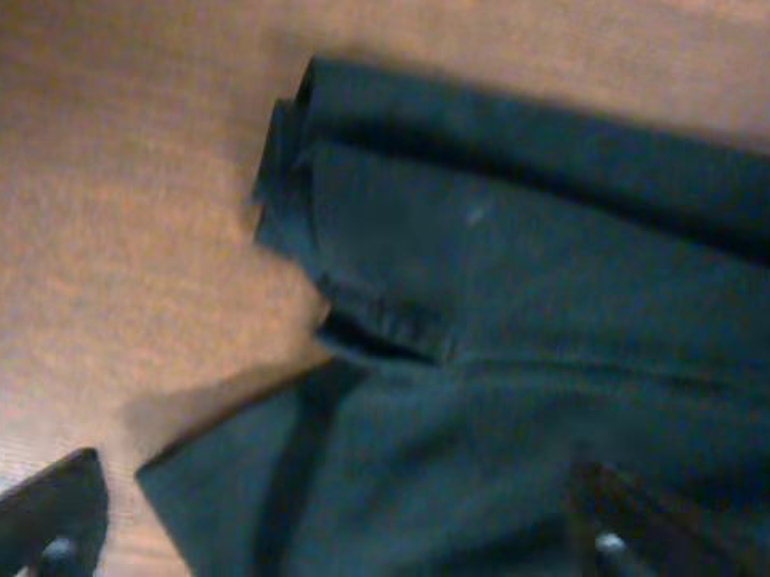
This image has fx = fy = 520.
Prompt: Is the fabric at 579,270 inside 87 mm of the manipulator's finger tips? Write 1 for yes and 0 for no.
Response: 0

